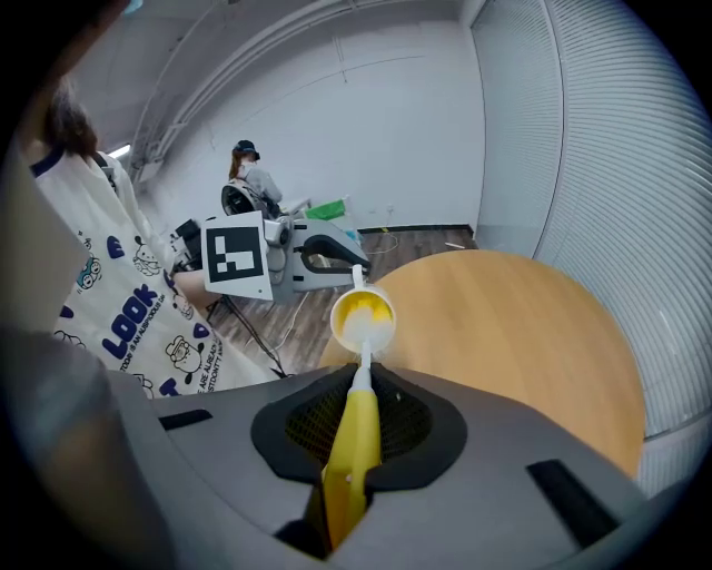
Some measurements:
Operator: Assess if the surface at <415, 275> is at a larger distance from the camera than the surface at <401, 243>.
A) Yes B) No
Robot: B
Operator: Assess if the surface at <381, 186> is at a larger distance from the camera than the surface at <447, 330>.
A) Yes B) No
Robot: A
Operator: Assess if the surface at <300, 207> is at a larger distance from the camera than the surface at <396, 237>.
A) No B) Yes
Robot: A
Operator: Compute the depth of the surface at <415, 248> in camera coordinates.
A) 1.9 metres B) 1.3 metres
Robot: A
